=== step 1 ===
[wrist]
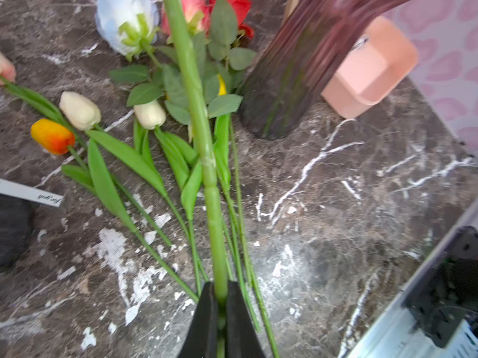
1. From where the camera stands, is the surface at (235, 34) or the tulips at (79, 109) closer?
The tulips at (79, 109).
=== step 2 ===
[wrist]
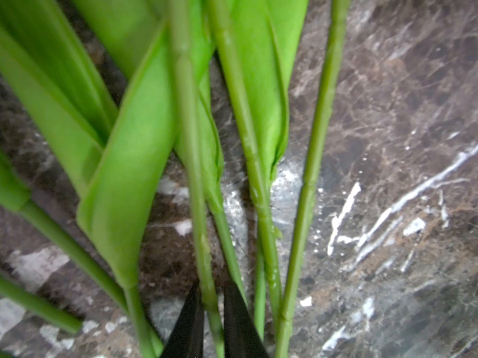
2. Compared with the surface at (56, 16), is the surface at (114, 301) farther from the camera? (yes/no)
Yes.
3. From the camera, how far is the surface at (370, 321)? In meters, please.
0.142 m.
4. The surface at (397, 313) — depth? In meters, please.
0.148 m.
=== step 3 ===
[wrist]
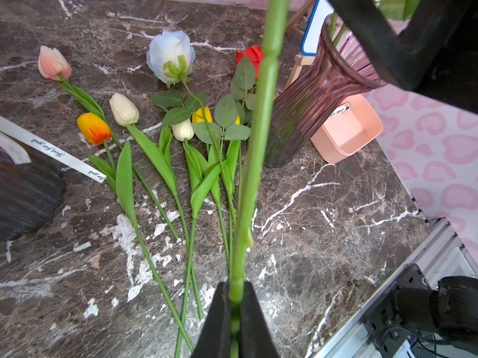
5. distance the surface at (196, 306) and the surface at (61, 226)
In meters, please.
0.201 m.
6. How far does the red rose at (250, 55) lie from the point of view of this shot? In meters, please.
0.395 m.
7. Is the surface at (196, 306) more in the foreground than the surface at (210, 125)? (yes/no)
Yes.
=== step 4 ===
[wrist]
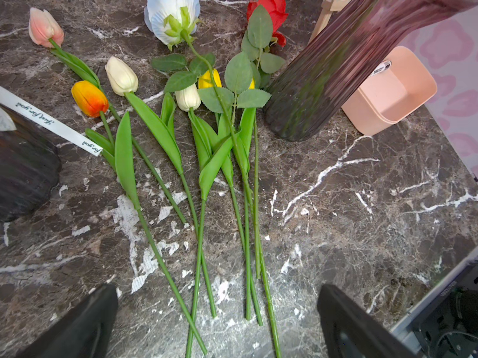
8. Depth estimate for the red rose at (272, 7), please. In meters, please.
0.353 m.
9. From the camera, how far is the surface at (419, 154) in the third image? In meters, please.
0.573 m.
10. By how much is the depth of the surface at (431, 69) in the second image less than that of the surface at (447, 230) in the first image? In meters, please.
0.289 m.
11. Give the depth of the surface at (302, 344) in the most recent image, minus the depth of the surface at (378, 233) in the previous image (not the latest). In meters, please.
-0.173 m.
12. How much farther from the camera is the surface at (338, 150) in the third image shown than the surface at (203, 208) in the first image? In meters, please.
0.152 m.
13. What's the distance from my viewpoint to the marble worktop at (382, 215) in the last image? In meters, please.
0.380 m.
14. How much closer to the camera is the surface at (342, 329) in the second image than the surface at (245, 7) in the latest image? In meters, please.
0.281 m.
